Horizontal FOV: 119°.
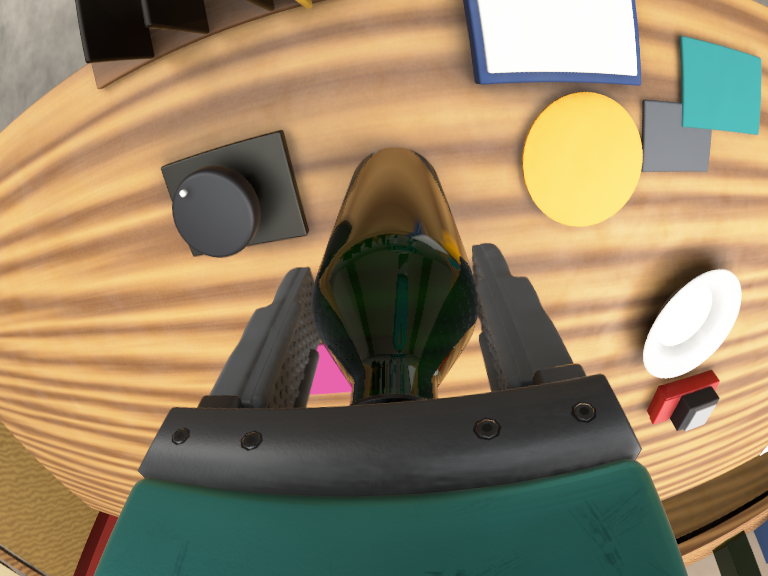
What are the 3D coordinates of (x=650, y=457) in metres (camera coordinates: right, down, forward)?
(0.484, 0.308, 0.498)

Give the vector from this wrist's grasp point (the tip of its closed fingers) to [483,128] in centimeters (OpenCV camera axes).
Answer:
(6.8, -11.4, 9.0)

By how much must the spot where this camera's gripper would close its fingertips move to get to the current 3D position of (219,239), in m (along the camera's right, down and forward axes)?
(-0.122, -0.033, 0.092)

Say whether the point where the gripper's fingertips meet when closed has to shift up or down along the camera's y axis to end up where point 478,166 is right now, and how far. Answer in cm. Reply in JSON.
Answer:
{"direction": "up", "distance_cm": 8.9}

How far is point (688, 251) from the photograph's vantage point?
0.937 ft

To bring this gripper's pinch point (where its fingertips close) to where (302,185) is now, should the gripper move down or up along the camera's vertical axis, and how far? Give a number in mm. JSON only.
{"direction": "up", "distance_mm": 77}

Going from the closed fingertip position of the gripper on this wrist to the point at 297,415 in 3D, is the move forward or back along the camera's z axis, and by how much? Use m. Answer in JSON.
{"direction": "back", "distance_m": 0.086}

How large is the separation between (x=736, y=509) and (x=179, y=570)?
1744mm

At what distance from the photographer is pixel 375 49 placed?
216mm

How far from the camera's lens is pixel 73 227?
0.942ft

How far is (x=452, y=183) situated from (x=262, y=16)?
187 millimetres

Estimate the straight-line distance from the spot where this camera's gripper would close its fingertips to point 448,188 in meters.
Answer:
0.144

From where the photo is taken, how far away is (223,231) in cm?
24.2

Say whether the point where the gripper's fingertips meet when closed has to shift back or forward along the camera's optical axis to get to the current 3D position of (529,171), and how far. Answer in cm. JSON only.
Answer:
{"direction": "forward", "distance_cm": 9.7}

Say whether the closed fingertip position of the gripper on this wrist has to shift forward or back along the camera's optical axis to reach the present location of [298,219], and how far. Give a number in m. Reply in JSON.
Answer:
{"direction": "forward", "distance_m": 0.121}

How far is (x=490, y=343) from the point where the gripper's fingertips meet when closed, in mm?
50

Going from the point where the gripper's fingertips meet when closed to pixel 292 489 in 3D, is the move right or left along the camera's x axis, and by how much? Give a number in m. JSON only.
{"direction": "left", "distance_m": 0.019}

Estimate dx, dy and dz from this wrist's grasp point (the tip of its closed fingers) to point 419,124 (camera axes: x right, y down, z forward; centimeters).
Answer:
(2.1, -11.5, 9.1)

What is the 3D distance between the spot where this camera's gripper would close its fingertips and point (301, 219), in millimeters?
148
